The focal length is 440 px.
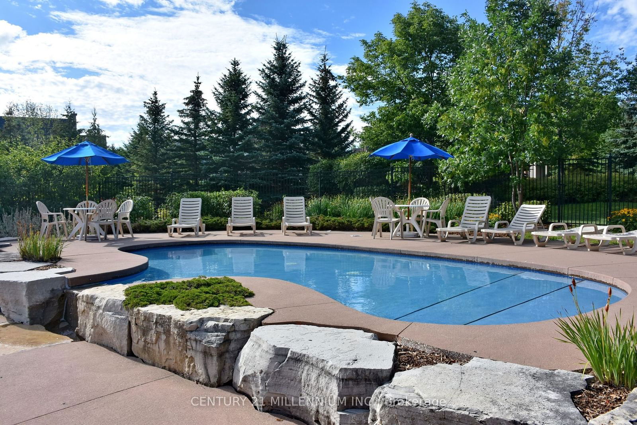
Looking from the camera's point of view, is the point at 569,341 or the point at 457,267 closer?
the point at 569,341

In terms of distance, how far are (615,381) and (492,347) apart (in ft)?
2.69

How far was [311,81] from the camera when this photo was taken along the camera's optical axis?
25484mm

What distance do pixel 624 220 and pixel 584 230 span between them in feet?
8.12

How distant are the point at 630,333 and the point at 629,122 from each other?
25387 mm

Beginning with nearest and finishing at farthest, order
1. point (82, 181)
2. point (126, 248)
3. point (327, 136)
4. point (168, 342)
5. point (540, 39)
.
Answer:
point (168, 342)
point (126, 248)
point (540, 39)
point (82, 181)
point (327, 136)

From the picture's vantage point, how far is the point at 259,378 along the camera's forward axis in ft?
9.09

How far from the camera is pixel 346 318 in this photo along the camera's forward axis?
3.57 m

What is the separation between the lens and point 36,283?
4582 millimetres

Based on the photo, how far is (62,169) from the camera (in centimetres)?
1338

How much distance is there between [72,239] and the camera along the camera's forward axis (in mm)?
9961

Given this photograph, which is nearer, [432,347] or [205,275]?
[432,347]

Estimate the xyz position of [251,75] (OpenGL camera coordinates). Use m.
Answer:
(-3.84, 7.83, -24.94)

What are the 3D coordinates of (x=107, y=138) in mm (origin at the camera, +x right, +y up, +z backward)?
(-18218, 6365, -37688)

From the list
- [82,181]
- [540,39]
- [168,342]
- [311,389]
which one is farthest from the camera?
[82,181]

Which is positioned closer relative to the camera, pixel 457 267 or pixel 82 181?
pixel 457 267

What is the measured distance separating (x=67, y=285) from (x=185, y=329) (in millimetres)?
2488

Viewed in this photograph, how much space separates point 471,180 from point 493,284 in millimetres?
6424

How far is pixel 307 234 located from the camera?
36.8 ft

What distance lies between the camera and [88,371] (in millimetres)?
3273

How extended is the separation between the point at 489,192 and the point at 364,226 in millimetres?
4821

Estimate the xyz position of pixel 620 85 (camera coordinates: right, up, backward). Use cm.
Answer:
(1575, 665, -2275)

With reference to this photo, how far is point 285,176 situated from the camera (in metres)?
19.6
